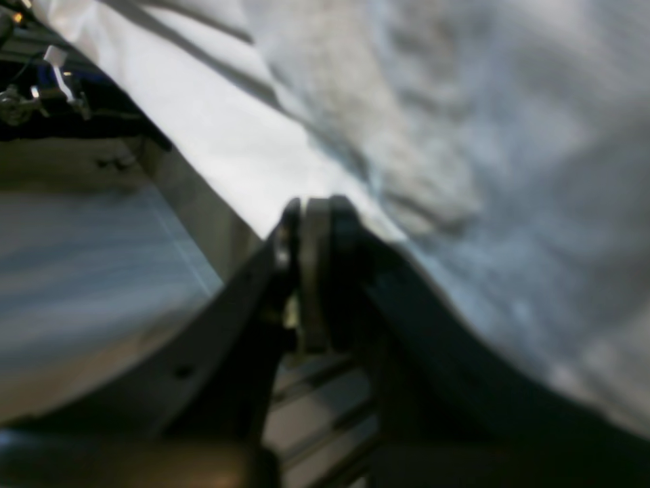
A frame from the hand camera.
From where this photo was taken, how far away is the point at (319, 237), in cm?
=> Its depth is about 9.3 cm.
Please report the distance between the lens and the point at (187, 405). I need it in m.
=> The depth is 0.052 m.
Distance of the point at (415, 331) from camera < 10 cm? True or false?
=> true
